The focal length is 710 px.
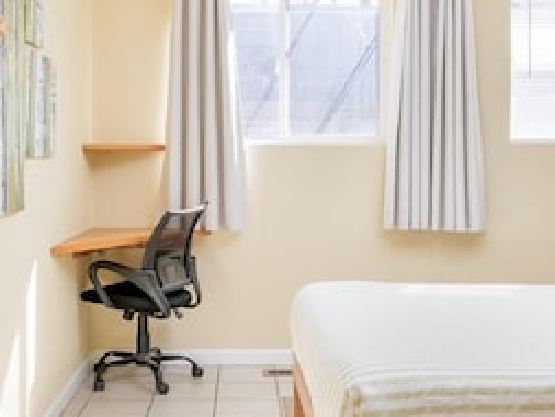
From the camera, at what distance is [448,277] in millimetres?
4335

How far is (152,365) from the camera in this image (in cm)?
383

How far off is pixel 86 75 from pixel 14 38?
1.36 m

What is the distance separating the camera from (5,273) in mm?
2678

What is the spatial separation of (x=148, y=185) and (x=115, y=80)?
66 centimetres

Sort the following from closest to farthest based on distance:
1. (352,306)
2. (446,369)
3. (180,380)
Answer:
(446,369)
(352,306)
(180,380)

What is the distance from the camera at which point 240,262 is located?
430cm

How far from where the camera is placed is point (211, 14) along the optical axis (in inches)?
160

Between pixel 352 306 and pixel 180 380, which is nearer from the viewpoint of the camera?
pixel 352 306

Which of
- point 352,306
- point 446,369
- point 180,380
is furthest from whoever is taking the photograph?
point 180,380

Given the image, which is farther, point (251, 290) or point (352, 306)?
point (251, 290)

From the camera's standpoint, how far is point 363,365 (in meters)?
1.92

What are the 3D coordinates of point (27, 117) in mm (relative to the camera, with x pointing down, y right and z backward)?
(-375, -1024, -2874)

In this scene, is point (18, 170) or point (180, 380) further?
point (180, 380)

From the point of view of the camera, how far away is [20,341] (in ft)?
9.44

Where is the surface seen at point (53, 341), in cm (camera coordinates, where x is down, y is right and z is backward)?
(62, -106, -339)

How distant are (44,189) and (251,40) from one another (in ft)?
5.42

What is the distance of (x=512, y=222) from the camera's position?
4332mm

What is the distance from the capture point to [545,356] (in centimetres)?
204

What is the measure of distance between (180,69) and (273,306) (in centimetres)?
151

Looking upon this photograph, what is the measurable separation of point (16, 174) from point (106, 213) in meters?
1.55

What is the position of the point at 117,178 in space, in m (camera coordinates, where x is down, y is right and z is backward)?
(-0.18, -0.97, -4.26)

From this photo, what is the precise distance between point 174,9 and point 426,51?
149 centimetres
